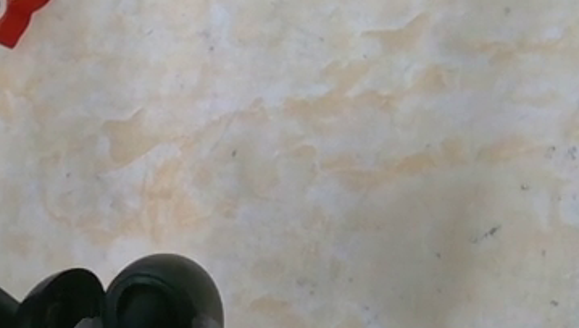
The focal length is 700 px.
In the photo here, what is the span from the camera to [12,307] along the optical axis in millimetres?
151

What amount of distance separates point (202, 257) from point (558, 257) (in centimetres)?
15.3

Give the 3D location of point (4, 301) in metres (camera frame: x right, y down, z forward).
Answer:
(-0.066, 0.031, 0.152)

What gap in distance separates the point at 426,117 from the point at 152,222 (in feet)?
0.470

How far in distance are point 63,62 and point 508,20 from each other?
0.804 feet

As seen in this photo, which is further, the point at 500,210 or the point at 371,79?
the point at 371,79

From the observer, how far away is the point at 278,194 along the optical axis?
322mm

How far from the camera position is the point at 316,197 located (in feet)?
1.027

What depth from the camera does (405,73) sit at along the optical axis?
1.008 feet

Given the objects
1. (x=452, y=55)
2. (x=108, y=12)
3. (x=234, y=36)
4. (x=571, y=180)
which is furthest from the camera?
(x=108, y=12)

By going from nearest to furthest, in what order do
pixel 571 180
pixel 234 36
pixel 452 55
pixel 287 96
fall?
pixel 571 180 < pixel 452 55 < pixel 287 96 < pixel 234 36

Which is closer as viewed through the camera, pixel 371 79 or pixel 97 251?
pixel 371 79

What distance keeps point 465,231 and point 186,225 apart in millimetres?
132

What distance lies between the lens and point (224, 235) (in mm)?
331

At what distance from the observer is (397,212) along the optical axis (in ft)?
0.971

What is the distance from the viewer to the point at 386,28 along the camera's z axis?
1.036ft

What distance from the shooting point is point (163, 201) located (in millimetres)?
351

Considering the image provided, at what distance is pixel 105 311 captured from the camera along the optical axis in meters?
0.145

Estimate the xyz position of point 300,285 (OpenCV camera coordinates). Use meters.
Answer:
(0.004, 0.053, 0.308)

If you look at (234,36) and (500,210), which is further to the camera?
(234,36)

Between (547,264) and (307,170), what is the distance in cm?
10.4

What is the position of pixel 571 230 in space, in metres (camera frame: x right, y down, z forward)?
(0.098, 0.024, 0.266)
